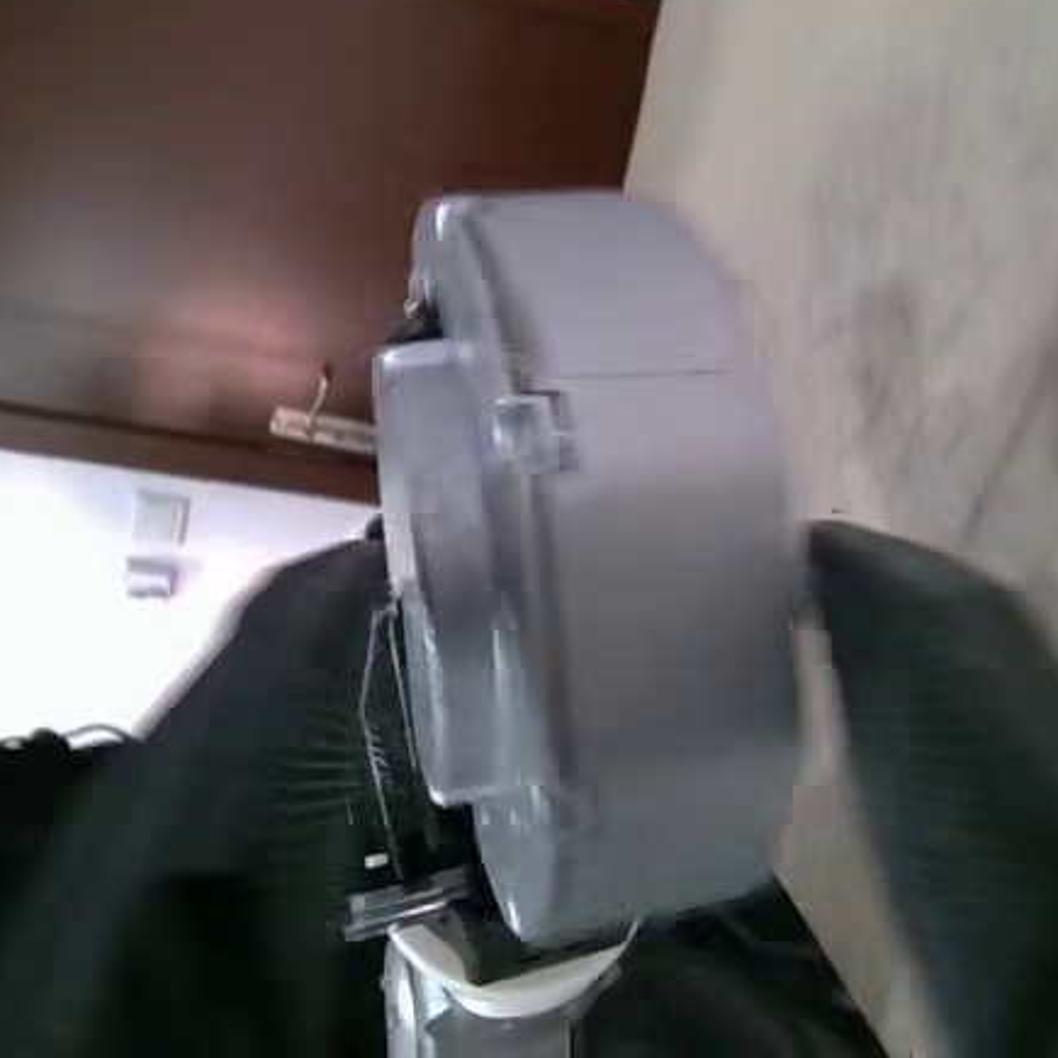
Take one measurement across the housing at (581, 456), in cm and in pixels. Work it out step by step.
True span ≈ 8.5 cm
Edges: (545, 192), (644, 915)
Span in the image = √((644 − 545)² + (915 − 192)²) = 730 px
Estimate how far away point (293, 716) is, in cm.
7.3
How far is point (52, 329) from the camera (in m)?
1.169
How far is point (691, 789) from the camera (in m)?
0.097
